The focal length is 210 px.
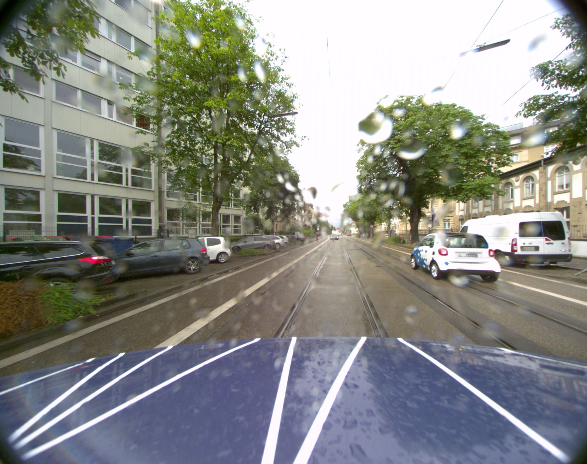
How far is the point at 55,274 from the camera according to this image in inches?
184

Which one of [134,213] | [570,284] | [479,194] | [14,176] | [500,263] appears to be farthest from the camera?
[134,213]

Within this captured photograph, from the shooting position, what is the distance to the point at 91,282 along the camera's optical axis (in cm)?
500

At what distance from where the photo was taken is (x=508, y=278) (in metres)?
5.08

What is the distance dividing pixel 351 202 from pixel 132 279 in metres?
69.3

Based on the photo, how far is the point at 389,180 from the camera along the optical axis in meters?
24.6

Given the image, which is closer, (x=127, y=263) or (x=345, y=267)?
(x=127, y=263)

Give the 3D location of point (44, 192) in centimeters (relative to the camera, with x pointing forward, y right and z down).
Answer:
(1205, -1462, -245)

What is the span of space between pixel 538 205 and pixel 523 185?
2.83 metres

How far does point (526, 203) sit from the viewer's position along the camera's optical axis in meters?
20.9

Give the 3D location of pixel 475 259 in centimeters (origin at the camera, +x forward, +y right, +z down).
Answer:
(527, 461, 66)

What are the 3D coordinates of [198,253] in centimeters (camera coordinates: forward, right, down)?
(818, -380, 76)

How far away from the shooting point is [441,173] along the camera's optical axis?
20692 mm

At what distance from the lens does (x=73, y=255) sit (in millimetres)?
4924

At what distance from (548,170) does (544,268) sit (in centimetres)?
1638

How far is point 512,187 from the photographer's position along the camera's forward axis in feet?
74.8

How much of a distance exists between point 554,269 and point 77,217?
25920mm

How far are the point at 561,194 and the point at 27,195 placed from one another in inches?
1561

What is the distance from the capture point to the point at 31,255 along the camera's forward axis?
4.58 m

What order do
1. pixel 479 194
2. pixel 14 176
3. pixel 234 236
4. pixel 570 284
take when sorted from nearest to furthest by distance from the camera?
1. pixel 570 284
2. pixel 14 176
3. pixel 479 194
4. pixel 234 236

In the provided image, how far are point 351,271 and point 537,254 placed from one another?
7.91 meters

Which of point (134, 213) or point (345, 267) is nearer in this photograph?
point (345, 267)

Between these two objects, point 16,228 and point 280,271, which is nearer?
point 280,271
